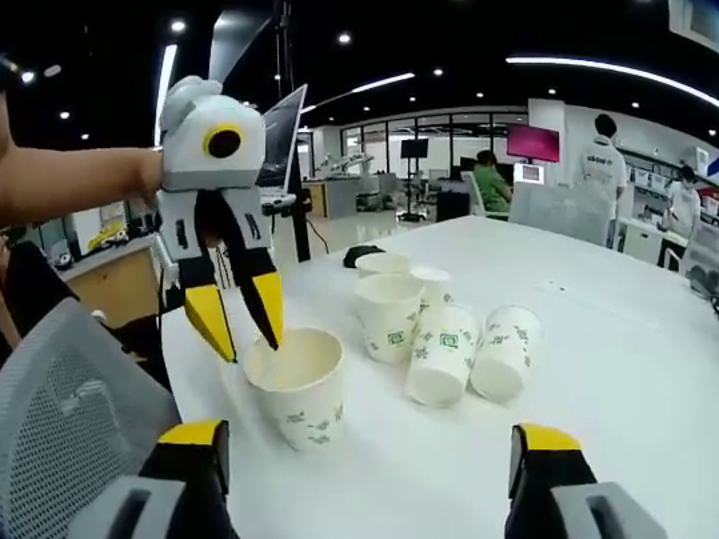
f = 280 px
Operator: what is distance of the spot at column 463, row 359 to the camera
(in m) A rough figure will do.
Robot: approximately 0.23 meters
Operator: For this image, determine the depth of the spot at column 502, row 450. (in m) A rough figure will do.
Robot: approximately 0.18 meters
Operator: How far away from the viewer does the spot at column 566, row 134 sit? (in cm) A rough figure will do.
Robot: approximately 326 centimeters
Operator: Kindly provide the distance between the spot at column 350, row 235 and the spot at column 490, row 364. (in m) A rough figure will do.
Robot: approximately 3.51 meters
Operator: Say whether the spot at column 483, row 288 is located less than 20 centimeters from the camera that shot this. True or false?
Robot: false
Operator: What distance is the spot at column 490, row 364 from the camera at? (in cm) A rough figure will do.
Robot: approximately 22 centimeters
